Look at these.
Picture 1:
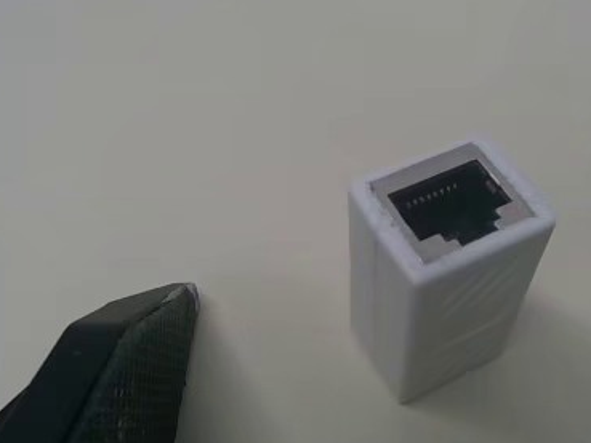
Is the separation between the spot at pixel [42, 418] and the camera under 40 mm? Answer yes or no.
no
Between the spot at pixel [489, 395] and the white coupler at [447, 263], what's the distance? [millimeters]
32 mm
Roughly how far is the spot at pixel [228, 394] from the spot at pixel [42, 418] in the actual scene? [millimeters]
36 mm
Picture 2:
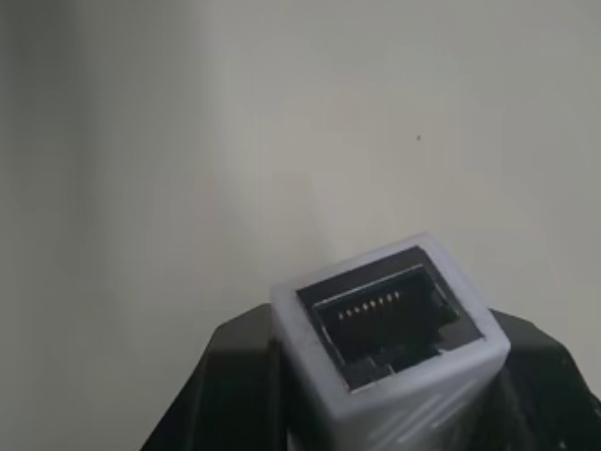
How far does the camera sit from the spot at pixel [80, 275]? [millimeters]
112 mm
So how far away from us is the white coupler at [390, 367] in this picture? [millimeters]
72 mm
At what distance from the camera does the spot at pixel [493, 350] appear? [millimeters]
72 mm
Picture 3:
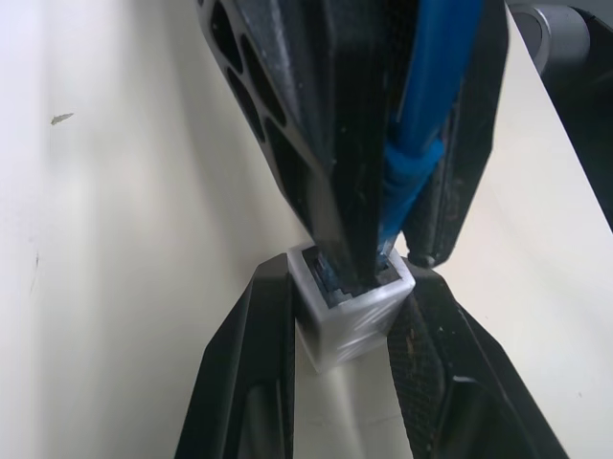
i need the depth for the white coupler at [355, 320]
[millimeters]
75 mm
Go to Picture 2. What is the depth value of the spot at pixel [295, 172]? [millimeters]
125 mm
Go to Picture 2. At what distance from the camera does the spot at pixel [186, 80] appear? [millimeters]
134 mm
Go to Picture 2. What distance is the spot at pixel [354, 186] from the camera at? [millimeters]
124 mm
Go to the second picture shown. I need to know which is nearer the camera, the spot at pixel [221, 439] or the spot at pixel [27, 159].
the spot at pixel [221, 439]
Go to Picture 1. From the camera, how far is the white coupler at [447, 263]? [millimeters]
71 mm
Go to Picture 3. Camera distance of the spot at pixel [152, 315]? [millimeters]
102 mm
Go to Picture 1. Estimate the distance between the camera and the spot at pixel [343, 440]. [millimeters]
89 mm
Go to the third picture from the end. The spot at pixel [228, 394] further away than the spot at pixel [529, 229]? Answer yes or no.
yes
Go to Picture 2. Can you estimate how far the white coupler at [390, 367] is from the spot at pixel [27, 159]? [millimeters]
79 mm
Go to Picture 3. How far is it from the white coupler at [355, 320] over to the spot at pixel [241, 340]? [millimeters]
24 mm
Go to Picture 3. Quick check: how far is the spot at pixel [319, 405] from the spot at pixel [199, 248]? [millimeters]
54 mm
